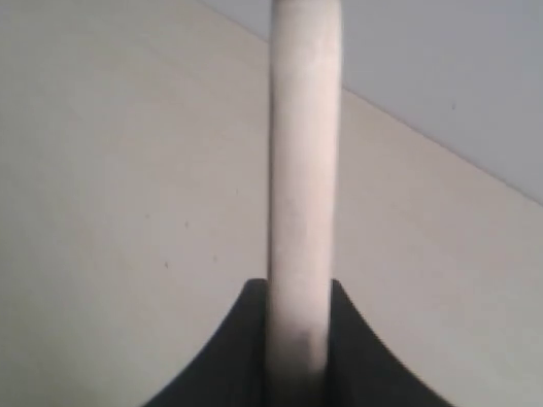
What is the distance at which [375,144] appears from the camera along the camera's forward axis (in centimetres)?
45.4

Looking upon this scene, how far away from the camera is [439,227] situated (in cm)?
40.6

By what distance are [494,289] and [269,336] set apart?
33.5cm

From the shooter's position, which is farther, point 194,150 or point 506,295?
point 194,150

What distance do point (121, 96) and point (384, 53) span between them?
23.8 cm

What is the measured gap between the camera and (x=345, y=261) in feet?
1.239

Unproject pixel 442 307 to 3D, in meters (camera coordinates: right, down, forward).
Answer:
(0.122, 0.074, 0.364)

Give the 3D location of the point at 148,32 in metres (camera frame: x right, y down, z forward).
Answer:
(-0.125, -0.175, 0.517)

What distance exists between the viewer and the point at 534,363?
0.347 meters

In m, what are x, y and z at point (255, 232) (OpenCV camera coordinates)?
(-0.012, 0.022, 0.385)

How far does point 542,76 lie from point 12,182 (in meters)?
0.397

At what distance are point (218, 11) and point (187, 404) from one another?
0.535 meters

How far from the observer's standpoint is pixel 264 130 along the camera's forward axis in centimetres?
45.1

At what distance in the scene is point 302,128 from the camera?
78mm

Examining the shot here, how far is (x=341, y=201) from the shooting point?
1.351ft

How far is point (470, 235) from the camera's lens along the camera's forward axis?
1.328 ft

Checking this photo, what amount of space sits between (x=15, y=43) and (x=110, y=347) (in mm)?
320

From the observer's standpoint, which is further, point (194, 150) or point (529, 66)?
point (194, 150)

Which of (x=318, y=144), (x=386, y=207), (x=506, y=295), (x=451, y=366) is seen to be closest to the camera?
(x=318, y=144)

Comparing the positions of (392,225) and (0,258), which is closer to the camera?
(0,258)

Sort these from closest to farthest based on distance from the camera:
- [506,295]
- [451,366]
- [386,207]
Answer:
[451,366]
[506,295]
[386,207]

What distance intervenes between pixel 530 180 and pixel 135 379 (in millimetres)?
344

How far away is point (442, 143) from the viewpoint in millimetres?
462
